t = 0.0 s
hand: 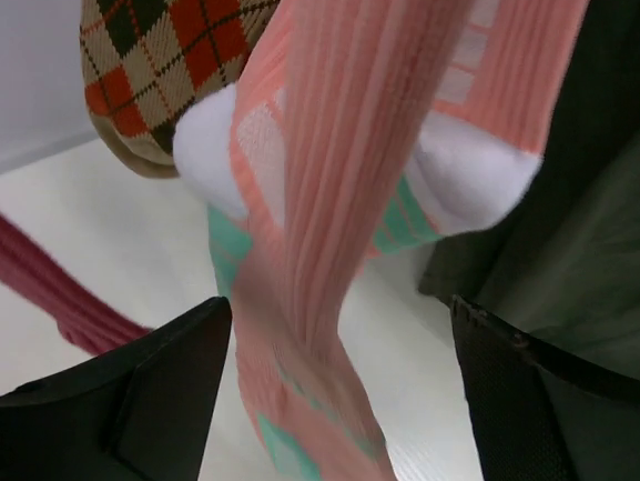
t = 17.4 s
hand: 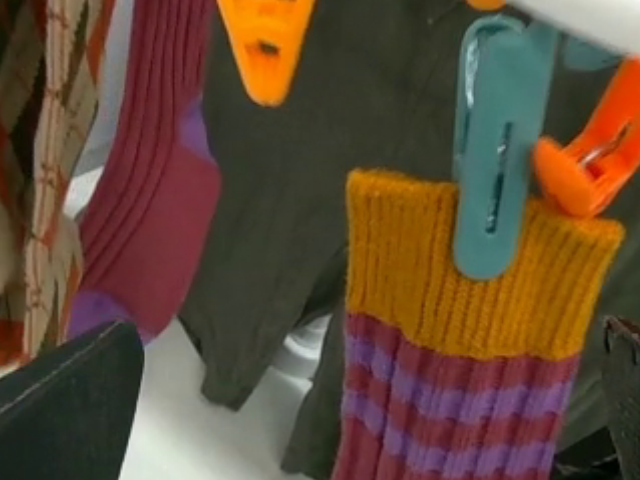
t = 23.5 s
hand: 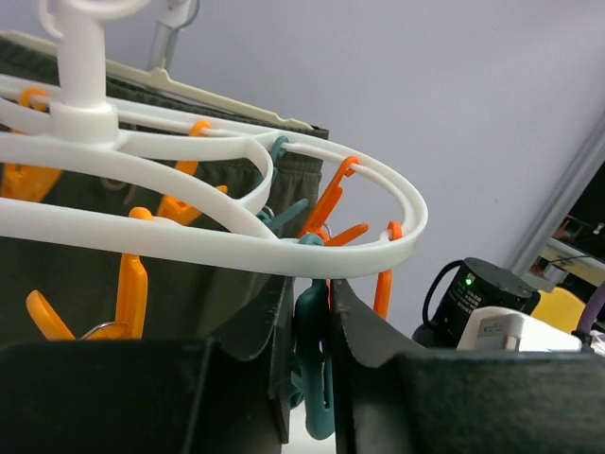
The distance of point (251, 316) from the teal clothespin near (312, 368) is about 3.3 cm.
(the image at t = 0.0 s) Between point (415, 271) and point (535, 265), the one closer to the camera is point (535, 265).
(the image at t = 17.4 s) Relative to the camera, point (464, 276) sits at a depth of 18.9 cm.
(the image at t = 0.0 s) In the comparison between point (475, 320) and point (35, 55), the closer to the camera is point (475, 320).
